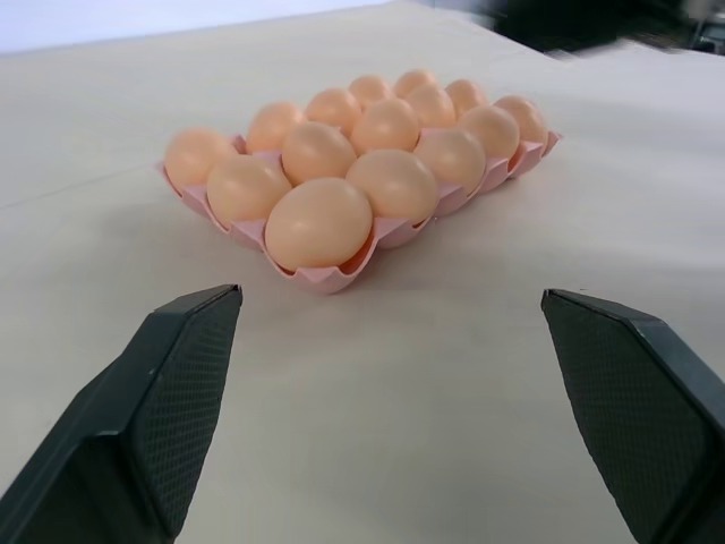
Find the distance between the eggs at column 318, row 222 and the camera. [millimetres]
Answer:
about 173 millimetres
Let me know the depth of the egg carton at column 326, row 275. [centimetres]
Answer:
about 17.5 centimetres
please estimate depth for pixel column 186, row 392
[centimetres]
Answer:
about 7.1 centimetres
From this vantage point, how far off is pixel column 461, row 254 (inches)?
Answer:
about 8.6 inches
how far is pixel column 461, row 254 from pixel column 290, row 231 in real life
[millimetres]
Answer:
about 89 millimetres
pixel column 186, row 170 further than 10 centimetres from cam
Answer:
yes
